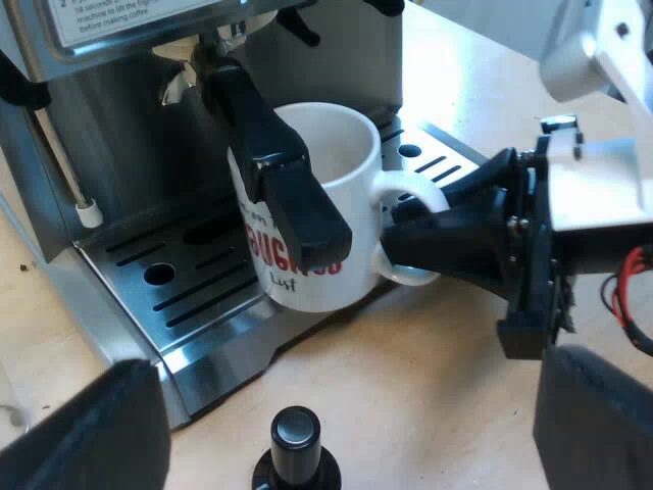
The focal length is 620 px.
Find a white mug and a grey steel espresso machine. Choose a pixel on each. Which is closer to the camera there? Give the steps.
White mug: at (341, 138), depth ≈ 35.7 cm
Grey steel espresso machine: at (116, 189), depth ≈ 39.3 cm
Depths: 35.7 < 39.3
Closer: white mug
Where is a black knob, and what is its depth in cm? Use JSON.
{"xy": [298, 463], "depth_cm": 30.6}
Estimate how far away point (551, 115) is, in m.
0.640
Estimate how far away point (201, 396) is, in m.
0.360
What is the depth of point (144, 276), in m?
0.385
